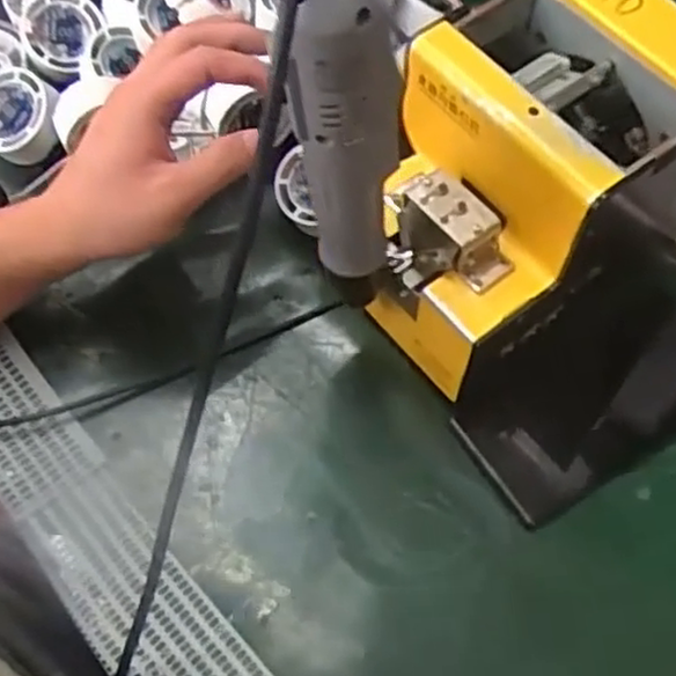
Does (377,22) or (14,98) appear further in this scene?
(14,98)

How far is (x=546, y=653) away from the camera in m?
0.410

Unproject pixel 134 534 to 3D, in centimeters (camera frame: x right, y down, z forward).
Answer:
(-10.4, 10.0, 43.3)

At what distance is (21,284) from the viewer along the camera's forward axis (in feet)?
1.443

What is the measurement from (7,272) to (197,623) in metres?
0.200

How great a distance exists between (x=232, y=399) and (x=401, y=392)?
9.6 centimetres

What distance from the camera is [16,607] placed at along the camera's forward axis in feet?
1.917

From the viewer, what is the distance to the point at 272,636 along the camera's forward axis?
0.417 meters

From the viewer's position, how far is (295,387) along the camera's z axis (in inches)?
19.06

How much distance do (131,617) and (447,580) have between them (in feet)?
0.518

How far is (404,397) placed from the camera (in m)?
0.485

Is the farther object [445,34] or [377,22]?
[445,34]

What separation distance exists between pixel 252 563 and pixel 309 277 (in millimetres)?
174

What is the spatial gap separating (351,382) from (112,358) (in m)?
0.137

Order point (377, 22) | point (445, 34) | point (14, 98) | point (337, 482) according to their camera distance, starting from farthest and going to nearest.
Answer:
point (14, 98)
point (337, 482)
point (445, 34)
point (377, 22)

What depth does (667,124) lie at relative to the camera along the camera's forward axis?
428mm

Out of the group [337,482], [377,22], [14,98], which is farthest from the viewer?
[14,98]

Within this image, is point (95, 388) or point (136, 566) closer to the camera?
point (136, 566)

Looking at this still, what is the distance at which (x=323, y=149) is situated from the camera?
329 mm

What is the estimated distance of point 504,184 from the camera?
41.8cm

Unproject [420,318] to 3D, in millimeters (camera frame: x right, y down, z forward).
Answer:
(43, -10, 444)

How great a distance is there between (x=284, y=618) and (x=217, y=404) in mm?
123

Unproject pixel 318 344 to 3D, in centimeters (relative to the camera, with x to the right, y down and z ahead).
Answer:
(-1.1, 0.4, 49.9)
